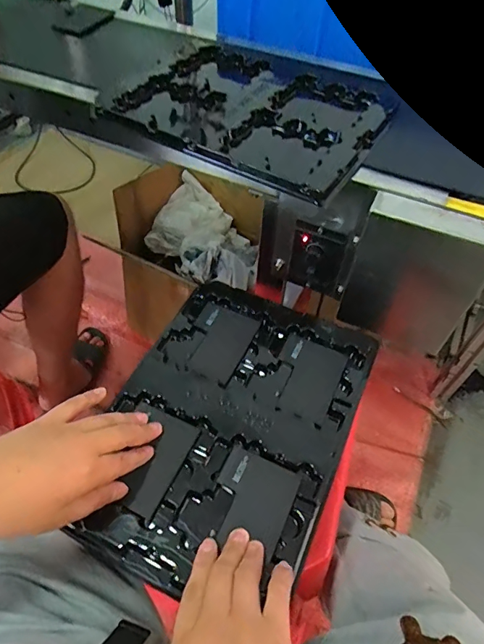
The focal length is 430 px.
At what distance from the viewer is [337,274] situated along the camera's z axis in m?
0.521

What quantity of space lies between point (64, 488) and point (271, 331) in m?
0.258

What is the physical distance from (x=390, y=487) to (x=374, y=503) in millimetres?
269

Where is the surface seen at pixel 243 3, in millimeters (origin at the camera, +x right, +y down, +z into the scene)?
(3, -534, 728)

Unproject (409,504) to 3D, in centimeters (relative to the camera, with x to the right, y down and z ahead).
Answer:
(38.3, 42.0, 99.6)

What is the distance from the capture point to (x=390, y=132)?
516mm

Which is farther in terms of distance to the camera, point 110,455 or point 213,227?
point 213,227

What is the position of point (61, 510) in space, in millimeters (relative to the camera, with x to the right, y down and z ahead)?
(-128, 133, 306)

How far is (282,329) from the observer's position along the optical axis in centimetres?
47.6

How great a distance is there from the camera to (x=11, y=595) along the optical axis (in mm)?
372

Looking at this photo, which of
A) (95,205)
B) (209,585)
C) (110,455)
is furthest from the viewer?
(95,205)

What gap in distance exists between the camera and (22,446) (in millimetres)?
303

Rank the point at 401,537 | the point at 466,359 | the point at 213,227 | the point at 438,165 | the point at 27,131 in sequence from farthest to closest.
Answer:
the point at 27,131 > the point at 213,227 > the point at 466,359 > the point at 401,537 > the point at 438,165

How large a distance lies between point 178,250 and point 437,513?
86.6 cm

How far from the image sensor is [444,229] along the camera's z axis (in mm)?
394

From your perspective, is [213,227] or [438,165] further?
[213,227]

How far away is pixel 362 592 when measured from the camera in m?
0.506

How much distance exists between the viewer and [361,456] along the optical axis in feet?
3.373

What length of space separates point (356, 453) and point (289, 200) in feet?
2.436

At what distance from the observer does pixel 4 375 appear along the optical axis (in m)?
1.157

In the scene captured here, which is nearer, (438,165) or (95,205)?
(438,165)

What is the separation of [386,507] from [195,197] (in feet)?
2.692

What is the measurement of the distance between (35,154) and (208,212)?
1251 mm
